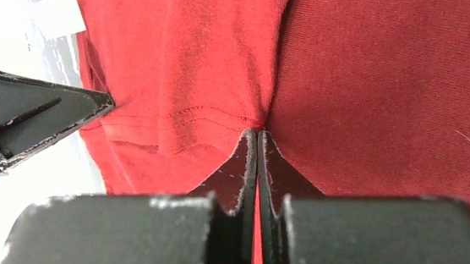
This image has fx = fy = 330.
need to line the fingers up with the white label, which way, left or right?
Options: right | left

left

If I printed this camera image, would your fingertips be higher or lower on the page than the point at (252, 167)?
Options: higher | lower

higher

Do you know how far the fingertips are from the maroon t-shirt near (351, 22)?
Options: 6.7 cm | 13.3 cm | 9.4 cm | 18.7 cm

6.7 cm

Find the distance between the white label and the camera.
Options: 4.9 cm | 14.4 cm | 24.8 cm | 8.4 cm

24.8 cm

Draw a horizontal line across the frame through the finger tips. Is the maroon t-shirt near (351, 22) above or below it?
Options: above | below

above

